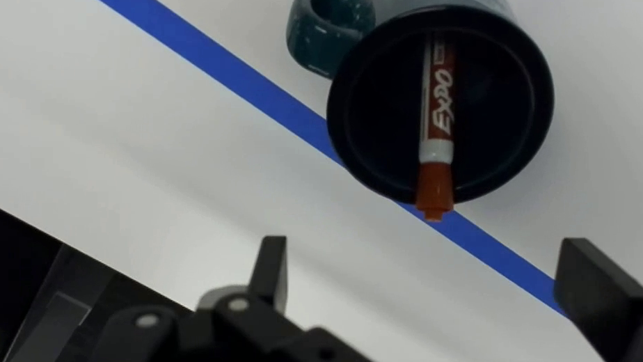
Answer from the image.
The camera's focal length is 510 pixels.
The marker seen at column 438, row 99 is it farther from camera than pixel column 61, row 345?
no
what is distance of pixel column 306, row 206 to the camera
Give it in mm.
It's roughly 395 millimetres from the lens.
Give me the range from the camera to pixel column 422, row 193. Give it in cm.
It's 24.5 centimetres away.
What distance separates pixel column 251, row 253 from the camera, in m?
It's 0.434 metres away.
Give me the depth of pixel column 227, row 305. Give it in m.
Depth: 0.114 metres.
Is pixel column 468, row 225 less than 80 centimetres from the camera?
yes
